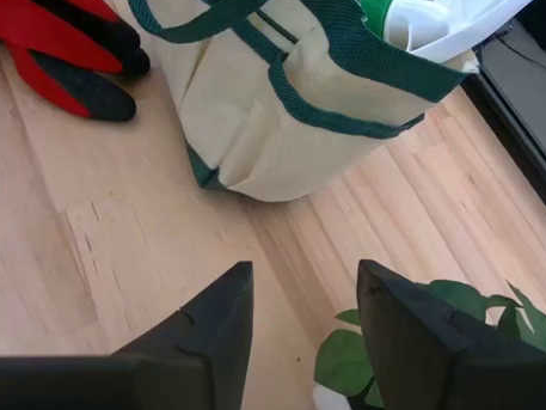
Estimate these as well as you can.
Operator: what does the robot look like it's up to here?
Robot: hard to tell, maybe handling gardening items
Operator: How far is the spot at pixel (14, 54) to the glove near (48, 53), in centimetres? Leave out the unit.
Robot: 2.3
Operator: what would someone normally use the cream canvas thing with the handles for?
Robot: it's for carrying and storing things.
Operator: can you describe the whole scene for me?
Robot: a cream tote bag with dark green trim sits on a light wood surface with some white and green items poking out of it. something red and black that looks like a glove is at the upper left, and a leafy green plant is at the lower right. two dark gripper fingers reach in from the bottom, with nothing between them.
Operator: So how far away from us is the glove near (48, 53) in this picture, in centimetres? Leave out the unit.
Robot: 24.3
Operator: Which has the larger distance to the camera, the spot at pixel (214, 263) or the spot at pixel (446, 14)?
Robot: spot at pixel (214, 263)
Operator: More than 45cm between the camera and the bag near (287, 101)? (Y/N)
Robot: N.
